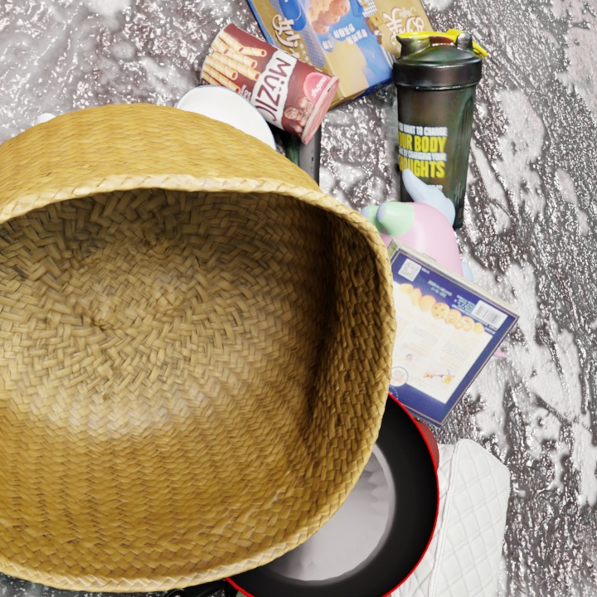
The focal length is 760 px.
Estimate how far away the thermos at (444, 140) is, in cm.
85.4
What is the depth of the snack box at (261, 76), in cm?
74.9
